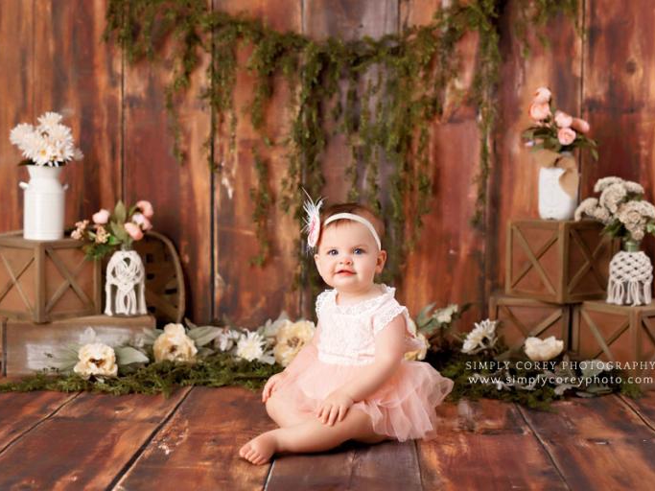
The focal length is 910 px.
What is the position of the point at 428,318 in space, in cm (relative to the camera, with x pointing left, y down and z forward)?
(-33, 24, 295)

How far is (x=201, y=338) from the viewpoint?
2883mm

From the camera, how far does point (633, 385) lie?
2.55 meters

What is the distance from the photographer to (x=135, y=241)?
2.99 metres

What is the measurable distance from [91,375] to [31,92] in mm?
1092

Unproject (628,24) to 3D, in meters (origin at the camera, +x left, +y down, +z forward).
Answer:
(-0.98, -0.72, 2.96)

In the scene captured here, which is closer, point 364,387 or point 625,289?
point 364,387

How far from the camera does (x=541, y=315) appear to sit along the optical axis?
2.82m

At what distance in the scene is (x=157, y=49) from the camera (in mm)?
3091

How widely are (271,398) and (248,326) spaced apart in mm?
961

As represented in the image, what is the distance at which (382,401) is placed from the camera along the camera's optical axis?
6.87ft

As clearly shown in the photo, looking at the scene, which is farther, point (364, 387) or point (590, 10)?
point (590, 10)

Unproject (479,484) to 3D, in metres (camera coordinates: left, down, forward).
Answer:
(-0.30, 0.47, 1.78)

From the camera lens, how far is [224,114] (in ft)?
10.1

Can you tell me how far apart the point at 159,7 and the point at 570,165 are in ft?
4.75

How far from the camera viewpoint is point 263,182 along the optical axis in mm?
3075

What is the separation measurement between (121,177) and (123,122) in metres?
0.19

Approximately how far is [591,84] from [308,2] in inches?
38.4

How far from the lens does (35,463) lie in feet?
6.09

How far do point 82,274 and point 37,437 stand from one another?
83cm
